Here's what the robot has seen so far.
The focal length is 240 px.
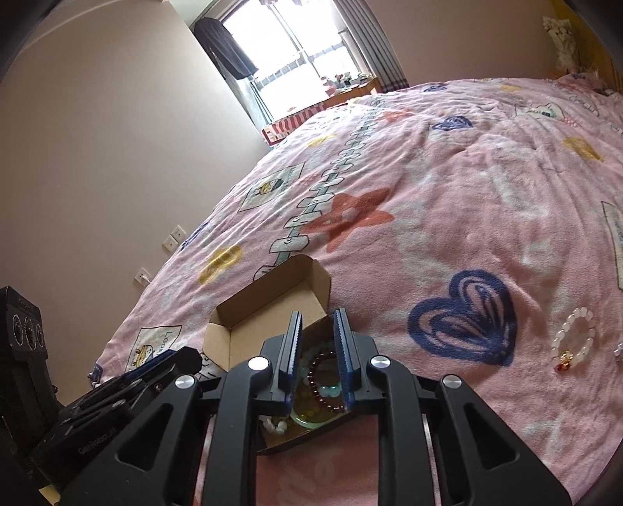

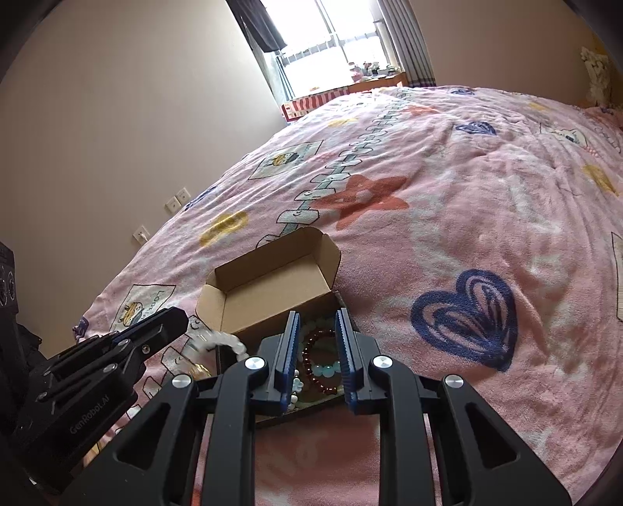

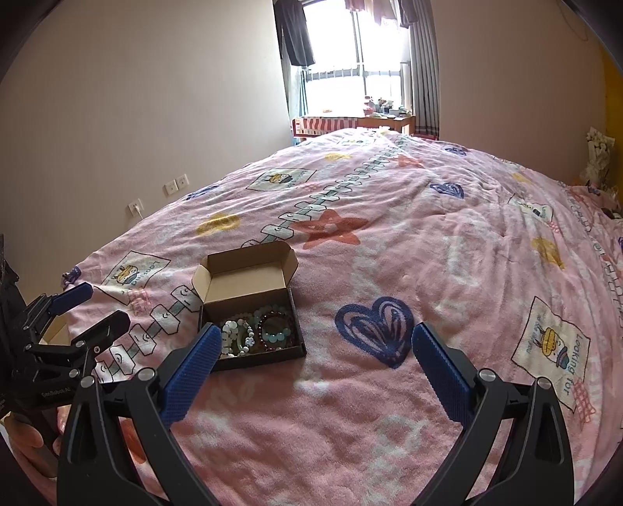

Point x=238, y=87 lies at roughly 1499 millimetres from the camera.
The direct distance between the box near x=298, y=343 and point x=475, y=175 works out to 909 millimetres.
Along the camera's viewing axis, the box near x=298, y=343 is 317 millimetres out.
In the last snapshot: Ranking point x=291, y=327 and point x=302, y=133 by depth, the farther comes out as point x=302, y=133.
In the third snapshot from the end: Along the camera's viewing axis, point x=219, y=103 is 1609 millimetres out.
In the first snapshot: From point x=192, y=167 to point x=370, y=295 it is 1712 millimetres.
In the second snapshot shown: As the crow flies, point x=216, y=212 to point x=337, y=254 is 429 millimetres.
